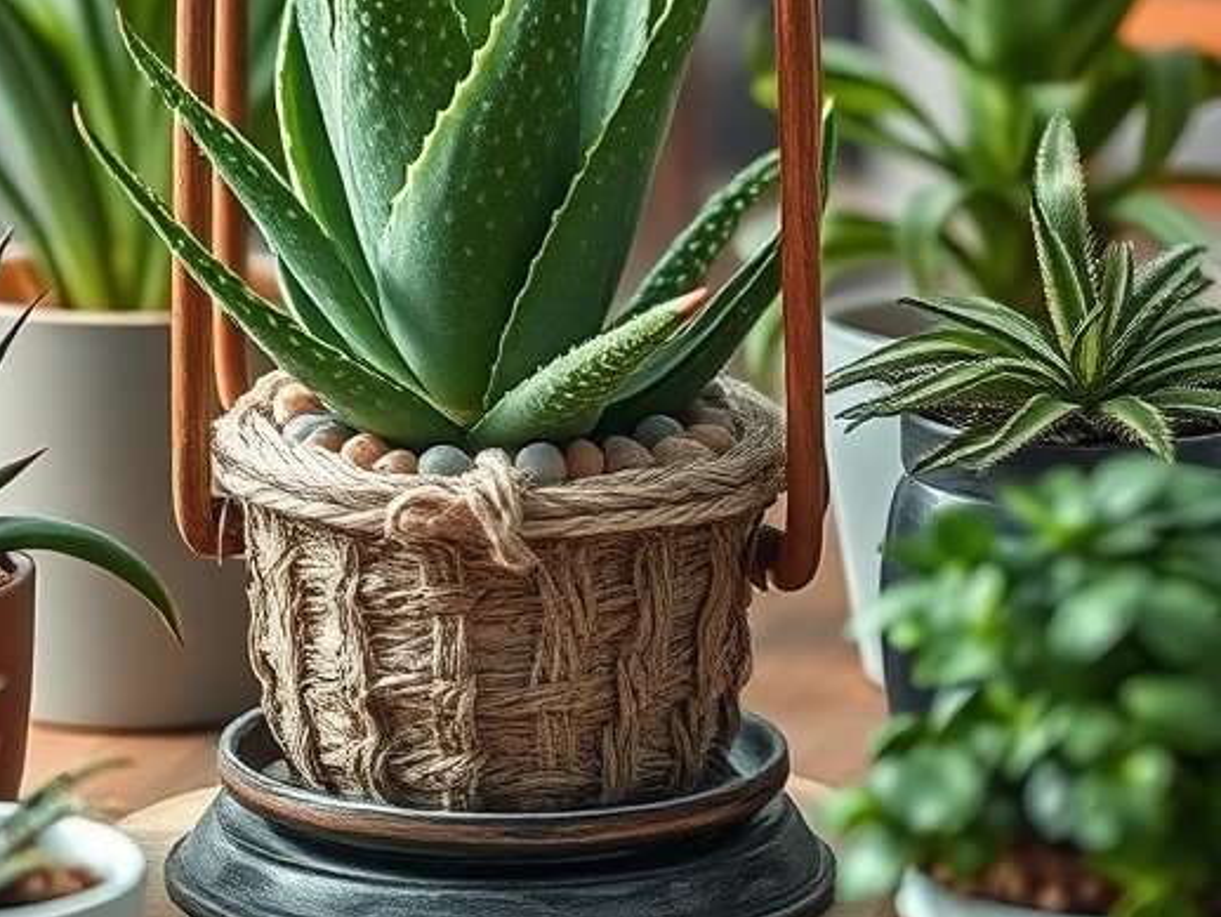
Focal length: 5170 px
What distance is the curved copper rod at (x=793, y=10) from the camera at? 1.186 m
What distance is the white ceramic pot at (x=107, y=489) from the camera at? 1.411 m
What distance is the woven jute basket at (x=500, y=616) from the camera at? 1.171 m
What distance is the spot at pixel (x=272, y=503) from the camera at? 1.182 m
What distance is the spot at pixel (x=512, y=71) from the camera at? 1.171 m
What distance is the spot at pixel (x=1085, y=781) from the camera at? 1.040 m
